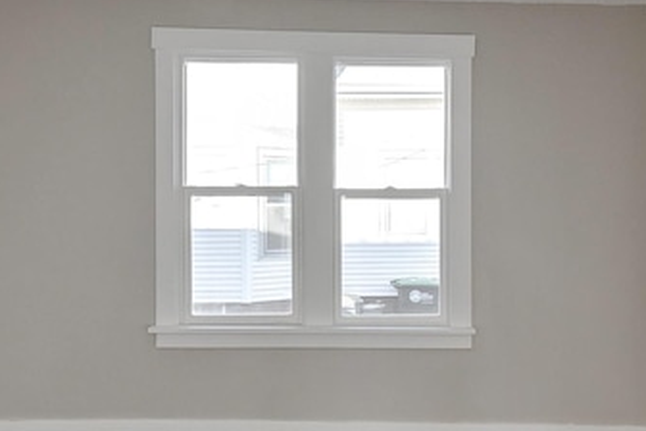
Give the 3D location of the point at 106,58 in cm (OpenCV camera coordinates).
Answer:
(-123, -89, 393)

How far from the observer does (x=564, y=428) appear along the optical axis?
3.98 metres

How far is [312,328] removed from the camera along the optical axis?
395 centimetres

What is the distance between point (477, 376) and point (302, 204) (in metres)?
1.40

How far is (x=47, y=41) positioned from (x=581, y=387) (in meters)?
3.63

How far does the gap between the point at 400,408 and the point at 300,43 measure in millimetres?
2165

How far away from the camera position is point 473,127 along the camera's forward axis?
157 inches

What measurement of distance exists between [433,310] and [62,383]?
2.15m

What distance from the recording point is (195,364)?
3.96m

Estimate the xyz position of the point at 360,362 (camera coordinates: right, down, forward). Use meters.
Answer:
(0.22, 0.84, 3.99)

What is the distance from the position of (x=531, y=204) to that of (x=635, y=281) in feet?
2.45

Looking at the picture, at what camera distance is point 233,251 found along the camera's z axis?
4004 mm

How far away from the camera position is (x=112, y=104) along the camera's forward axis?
393 cm

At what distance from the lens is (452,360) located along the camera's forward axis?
3.99 m

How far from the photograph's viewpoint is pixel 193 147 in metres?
3.99

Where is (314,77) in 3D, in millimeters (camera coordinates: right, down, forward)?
(-49, -792, 3954)

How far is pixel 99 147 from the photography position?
12.9ft

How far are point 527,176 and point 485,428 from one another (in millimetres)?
1464
